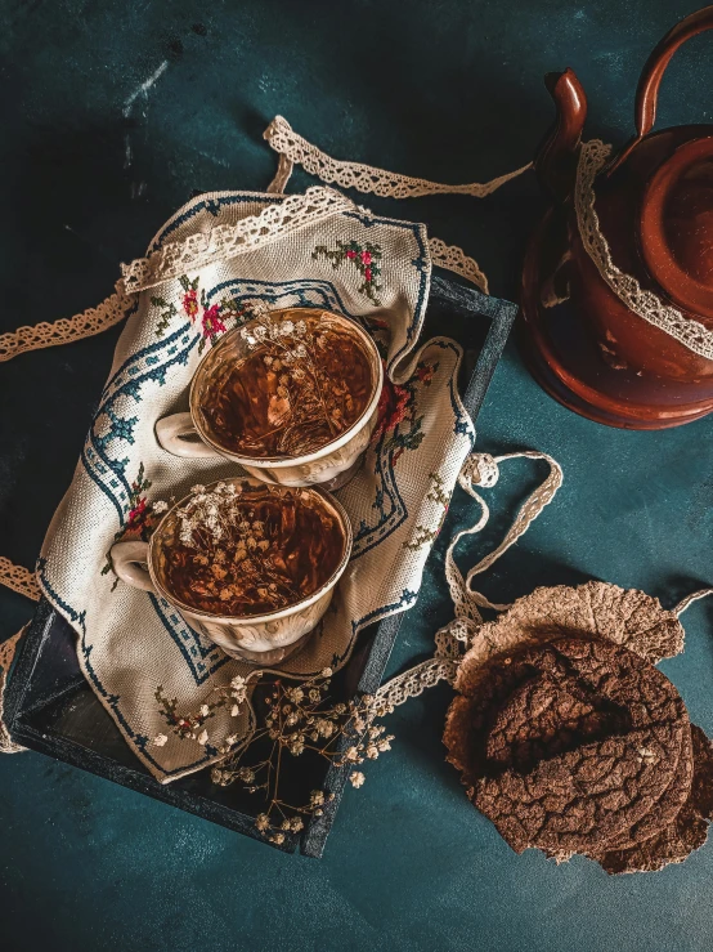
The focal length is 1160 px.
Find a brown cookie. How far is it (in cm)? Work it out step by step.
Location: (573, 759)
Edge pixels: (465, 774), (684, 710)
Span in pixels = √((684 − 465)² + (774 − 710)²) = 228 px
True span ≈ 11.1 cm
Distance from the camera = focal length × true span ÷ span in pixels = 1160 × 11.1 ÷ 228 = 56.5 cm
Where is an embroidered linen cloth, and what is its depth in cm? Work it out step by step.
Location: (147, 472)
Edge pixels: (131, 745), (348, 204)
Span in pixels = √((348 − 131)² + (745 − 204)²) = 583 px
True span ≈ 25.9 cm
Distance from the camera = focal length × true span ÷ span in pixels = 1160 × 25.9 ÷ 583 = 51.5 cm
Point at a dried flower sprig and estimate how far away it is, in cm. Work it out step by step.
Location: (301, 736)
Edge pixels: (251, 792), (370, 694)
Span in pixels = √((370 − 251)² + (792 − 694)²) = 154 px
True span ≈ 6.7 cm
Distance from the camera = focal length × true span ÷ span in pixels = 1160 × 6.7 ÷ 154 = 50.5 cm
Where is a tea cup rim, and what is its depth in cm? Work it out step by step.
Location: (276, 612)
Edge pixels: (155, 586), (353, 532)
Span in pixels = √((353 − 155)² + (586 − 532)²) = 205 px
True span ≈ 9.1 cm
Distance from the camera = focal length × true span ÷ span in pixels = 1160 × 9.1 ÷ 205 = 51.5 cm
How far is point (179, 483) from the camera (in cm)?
54.0
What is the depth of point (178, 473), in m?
0.54
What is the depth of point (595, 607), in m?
0.60
